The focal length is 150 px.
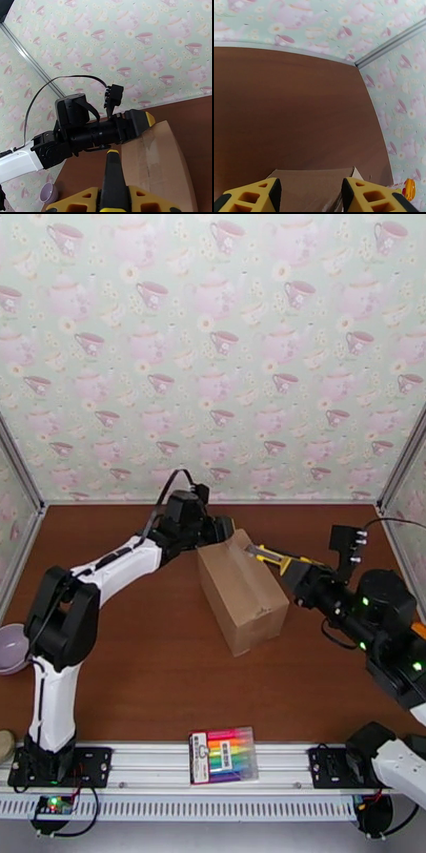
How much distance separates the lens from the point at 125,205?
0.058m

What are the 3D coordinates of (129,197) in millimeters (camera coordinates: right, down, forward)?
(12, 51, 69)

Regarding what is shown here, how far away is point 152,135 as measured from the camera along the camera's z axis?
1.049 feet

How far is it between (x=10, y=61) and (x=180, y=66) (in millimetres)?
900

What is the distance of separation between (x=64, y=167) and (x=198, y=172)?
67.0 centimetres

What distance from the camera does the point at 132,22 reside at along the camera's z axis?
47.1 centimetres

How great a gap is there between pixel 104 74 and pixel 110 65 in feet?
0.220

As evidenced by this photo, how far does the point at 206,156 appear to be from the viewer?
1.084 feet

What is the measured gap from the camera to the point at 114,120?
0.329 meters

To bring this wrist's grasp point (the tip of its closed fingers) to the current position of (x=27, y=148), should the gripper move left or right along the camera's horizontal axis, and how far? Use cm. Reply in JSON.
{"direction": "left", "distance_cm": 17.0}

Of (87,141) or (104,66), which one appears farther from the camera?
(104,66)

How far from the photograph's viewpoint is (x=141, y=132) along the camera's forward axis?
295 mm

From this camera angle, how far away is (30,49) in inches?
29.88

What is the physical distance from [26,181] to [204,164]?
2.712 feet

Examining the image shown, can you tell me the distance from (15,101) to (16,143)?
229mm

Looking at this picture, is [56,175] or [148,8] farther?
[56,175]

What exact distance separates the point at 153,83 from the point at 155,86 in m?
0.019

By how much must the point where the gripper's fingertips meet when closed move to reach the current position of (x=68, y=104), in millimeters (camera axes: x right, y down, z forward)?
(-84, -60, 207)

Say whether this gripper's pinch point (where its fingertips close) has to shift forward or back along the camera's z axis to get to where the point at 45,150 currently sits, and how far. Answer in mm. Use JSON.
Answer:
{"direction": "forward", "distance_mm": 177}

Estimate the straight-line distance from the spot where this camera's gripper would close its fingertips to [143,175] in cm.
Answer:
19.7

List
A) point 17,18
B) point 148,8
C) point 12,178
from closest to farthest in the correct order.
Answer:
point 12,178 < point 148,8 < point 17,18

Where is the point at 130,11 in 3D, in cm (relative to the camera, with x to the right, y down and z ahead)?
(8.3, -34.8, 44.1)

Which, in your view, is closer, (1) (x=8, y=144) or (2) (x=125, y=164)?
(2) (x=125, y=164)

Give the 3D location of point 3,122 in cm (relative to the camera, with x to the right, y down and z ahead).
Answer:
(-55.6, 7.4, 63.4)

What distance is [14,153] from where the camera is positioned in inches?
9.81

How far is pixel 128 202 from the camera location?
0.213ft

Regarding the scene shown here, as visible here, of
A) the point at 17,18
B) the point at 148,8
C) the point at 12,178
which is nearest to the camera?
the point at 12,178
